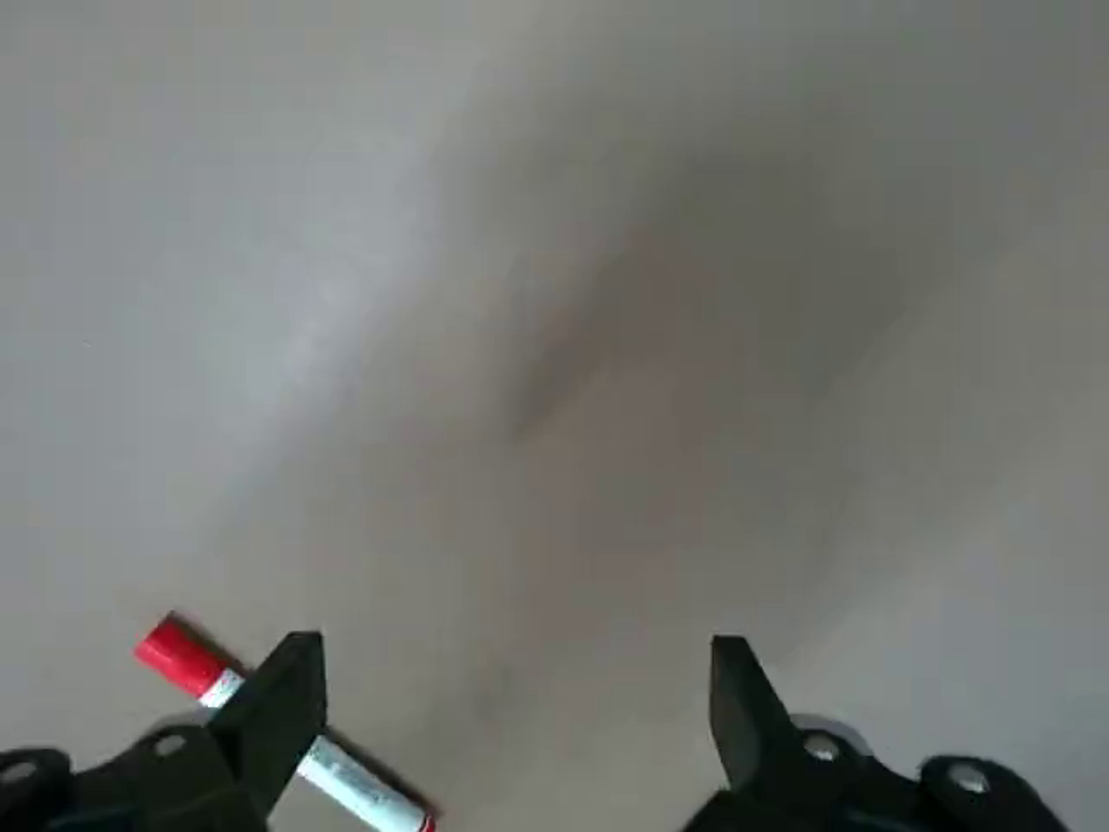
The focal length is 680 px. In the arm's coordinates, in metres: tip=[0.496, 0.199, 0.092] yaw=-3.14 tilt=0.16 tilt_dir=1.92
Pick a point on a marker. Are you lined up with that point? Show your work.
Marker: pixel (356, 786)
Spot straight below the gripper: (525, 496)
Offset right in the picture ≈ -0.071 m
Offset up in the picture ≈ -0.125 m
Picture right, in the arm's axes = (cos(yaw), sin(yaw)) = (cos(-3.14), sin(-3.14)) = (-1.000, -0.002)
Picture up, in the arm's axes = (-sin(yaw), cos(yaw)) = (0.002, -1.000)
Move = offset right * picture right + offset up * picture up = -0.071 * (-1.000, -0.002) + (-0.125) * (0.002, -1.000) = (0.071, 0.125) m
New position = tip + move = (0.496, 0.199) + (0.071, 0.125) = (0.567, 0.324) m
Length of the move = sqrt(0.071^2 + 0.125^2) = 0.144 m
Lined up (within 0.02 m)? 0.144 >= 0.02, so no
